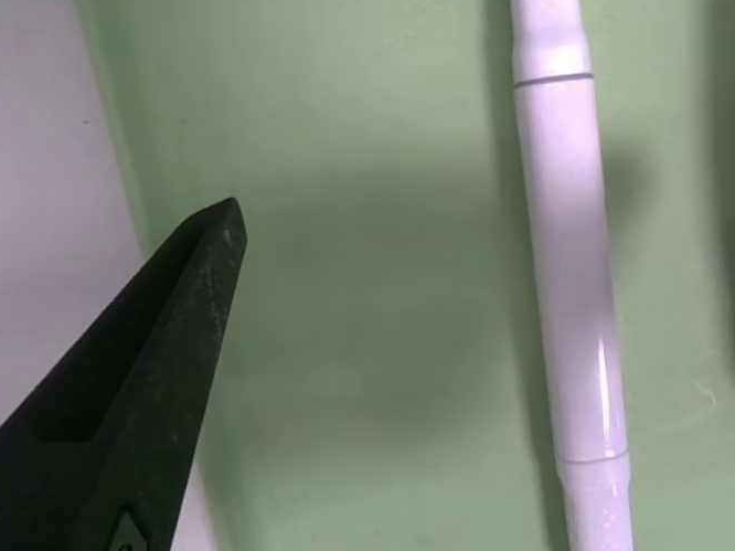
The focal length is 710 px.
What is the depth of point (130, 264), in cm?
15.9
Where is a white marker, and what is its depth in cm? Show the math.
Location: (553, 77)
Edge pixels: (534, 251), (608, 244)
Size in the image = √((608 − 534)² + (251 − 244)²) = 74 px
True size ≈ 1.5 cm
Depth = focal length × true size / size in the image = 710 × 1.5 / 74 = 14.4 cm
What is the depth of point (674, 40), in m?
0.16
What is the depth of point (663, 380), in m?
0.17
